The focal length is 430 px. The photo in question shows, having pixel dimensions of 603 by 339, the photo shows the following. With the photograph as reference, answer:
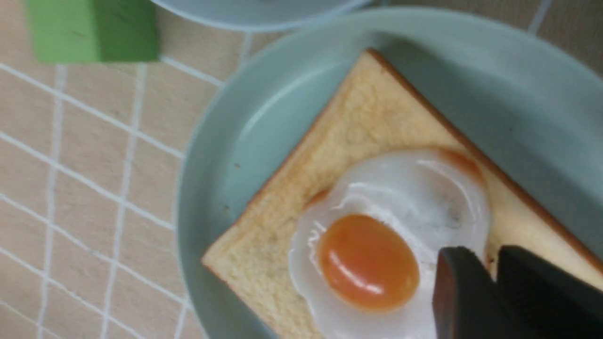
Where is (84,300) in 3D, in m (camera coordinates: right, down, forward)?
(-0.136, 0.074, 0.259)

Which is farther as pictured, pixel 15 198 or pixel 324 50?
pixel 15 198

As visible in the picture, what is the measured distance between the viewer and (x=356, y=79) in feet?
0.470

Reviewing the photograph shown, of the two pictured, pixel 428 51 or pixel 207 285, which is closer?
pixel 428 51

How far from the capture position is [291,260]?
173mm

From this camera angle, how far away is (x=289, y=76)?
0.164m

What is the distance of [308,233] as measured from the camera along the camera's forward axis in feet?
0.544

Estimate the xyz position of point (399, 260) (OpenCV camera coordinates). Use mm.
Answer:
(31, 29, 150)

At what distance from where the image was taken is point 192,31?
18.2 centimetres

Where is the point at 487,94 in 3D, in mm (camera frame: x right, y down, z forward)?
(60, -28, 145)

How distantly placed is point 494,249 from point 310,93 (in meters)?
0.087

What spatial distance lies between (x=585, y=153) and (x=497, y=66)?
40 millimetres

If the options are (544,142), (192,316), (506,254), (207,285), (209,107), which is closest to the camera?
(506,254)

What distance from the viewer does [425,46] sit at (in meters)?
0.143

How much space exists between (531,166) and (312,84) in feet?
0.273

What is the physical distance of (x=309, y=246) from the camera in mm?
167

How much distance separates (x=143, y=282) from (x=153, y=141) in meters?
0.083

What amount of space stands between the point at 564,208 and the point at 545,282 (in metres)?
0.066

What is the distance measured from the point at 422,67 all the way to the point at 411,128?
2.3cm

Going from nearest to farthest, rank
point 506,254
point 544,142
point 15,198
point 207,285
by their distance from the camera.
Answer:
point 506,254 → point 544,142 → point 207,285 → point 15,198

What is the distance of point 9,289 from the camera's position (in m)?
0.284

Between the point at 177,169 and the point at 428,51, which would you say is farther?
the point at 177,169

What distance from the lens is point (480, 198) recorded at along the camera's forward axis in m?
0.137
